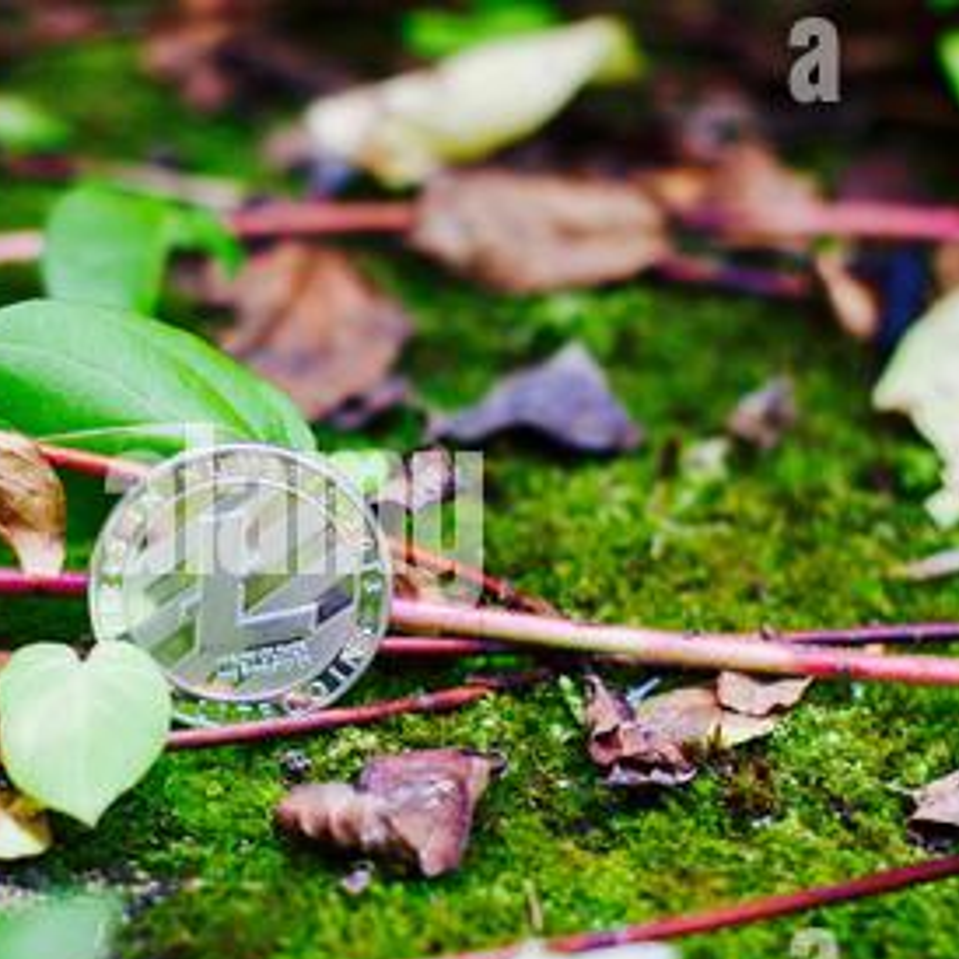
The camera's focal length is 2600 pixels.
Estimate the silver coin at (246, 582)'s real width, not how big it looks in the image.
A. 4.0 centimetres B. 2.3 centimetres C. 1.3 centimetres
A
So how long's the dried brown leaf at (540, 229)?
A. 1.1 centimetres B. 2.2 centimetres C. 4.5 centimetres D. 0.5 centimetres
C
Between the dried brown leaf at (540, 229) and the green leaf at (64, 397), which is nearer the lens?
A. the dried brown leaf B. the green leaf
B
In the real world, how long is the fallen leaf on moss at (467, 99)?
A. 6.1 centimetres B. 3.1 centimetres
A
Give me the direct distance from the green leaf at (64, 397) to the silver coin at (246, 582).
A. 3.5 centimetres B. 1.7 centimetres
A
